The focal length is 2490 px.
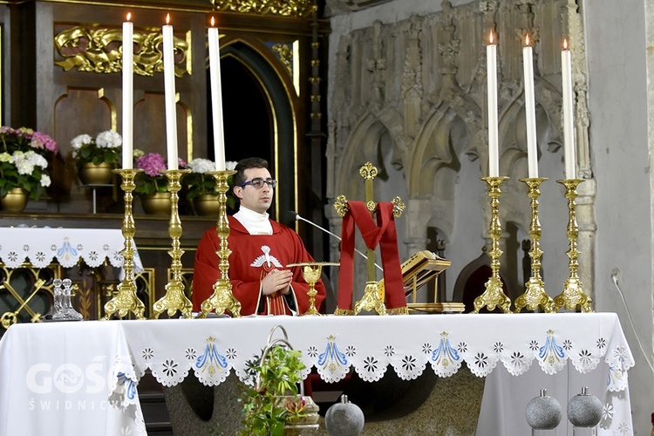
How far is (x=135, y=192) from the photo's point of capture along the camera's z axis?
62.0ft

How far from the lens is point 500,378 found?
37.7ft

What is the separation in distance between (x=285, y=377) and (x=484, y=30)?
11.8 metres

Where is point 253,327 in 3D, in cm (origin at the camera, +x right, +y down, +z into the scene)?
(-26, 39, 891)

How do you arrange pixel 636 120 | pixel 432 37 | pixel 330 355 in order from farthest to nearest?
pixel 432 37, pixel 636 120, pixel 330 355

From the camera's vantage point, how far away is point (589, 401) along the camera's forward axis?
9250mm

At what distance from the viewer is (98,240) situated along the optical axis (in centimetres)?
1669

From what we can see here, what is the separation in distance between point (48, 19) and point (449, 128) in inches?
140

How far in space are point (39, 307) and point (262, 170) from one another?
5.08 meters

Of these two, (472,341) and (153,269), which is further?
(153,269)

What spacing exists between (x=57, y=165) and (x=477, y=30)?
136 inches

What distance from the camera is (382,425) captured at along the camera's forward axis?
1053 cm

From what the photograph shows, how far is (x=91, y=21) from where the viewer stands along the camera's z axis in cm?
1937

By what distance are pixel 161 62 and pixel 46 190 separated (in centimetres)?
154

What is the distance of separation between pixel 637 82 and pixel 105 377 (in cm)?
847

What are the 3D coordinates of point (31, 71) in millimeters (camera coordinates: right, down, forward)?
(-2295, -1135, 19391)

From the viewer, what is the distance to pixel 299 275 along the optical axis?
12.5 meters

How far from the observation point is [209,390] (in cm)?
1036

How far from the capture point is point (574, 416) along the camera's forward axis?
9289 mm

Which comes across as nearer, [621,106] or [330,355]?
[330,355]

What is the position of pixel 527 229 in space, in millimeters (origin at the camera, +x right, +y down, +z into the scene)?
(1514, 89, 18875)

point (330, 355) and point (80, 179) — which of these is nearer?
point (330, 355)

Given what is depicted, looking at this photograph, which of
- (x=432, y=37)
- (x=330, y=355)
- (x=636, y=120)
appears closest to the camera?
(x=330, y=355)
